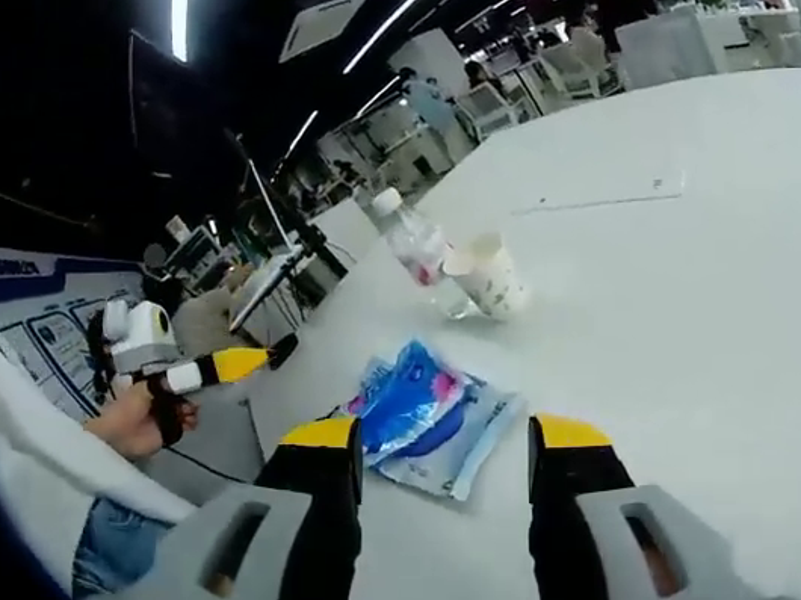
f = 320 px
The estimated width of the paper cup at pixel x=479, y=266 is 5.5cm.
